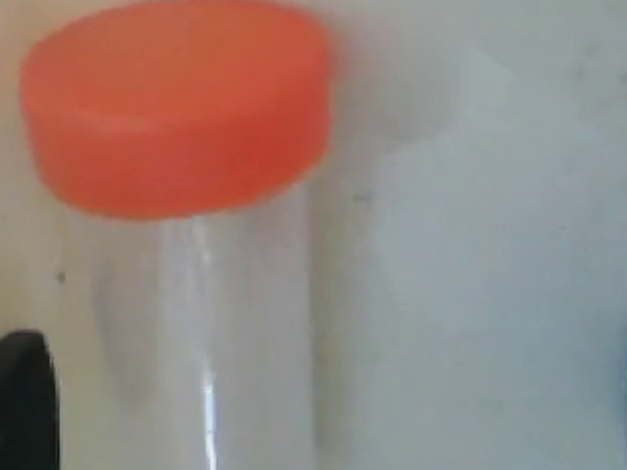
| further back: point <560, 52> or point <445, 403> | Point <445, 403> |
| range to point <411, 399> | 13.2 cm |
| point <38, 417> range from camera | 10.6 cm |
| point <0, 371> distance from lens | 10.4 cm |
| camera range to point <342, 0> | 10.7 cm |
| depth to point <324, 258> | 12.4 cm |
